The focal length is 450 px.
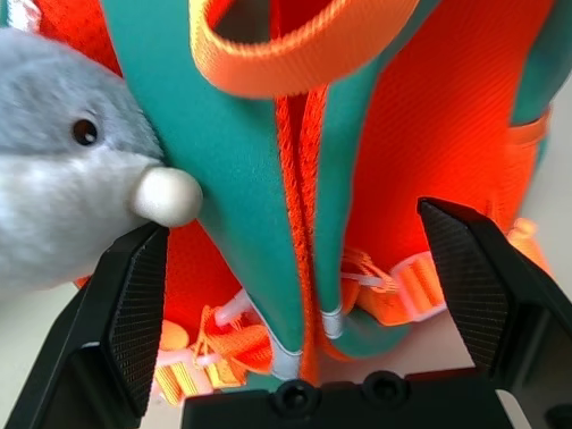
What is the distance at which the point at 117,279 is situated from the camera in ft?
0.323

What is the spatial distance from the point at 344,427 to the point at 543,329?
50mm

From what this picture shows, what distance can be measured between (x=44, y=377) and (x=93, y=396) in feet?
0.045

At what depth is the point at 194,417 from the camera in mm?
65

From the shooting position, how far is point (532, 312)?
0.287 feet

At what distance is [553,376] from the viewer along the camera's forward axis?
0.085 meters

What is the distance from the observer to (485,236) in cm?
10.5

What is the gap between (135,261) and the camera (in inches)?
4.10

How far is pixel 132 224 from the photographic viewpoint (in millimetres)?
125

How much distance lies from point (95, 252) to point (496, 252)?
3.98 inches

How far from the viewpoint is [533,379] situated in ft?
0.301

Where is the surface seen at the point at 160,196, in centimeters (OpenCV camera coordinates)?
(-3.4, -0.5, 12.1)

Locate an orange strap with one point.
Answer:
(314, 19)

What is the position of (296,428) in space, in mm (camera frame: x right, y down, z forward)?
(2, 30, 62)
